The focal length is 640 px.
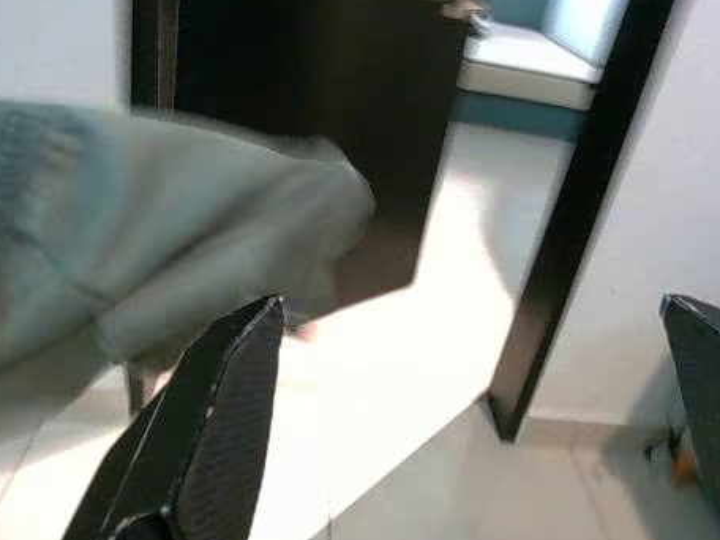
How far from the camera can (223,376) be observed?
0.087 metres

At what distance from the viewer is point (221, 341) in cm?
9.6

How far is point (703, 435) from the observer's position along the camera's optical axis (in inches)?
3.68

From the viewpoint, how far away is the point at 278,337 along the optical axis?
11.3 cm

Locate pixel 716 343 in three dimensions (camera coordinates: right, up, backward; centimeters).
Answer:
(5.4, -1.1, -9.2)

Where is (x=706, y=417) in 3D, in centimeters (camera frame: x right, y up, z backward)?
(5.3, -2.3, -9.3)

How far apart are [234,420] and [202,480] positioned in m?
0.011

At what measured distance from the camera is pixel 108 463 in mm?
80

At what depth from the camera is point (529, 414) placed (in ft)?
4.316

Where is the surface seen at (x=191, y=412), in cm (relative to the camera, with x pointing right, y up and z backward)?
(-2.1, -1.7, -8.2)

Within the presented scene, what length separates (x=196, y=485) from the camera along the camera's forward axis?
7.7 cm

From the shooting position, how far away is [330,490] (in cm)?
120.4

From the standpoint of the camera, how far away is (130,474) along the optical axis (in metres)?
0.076
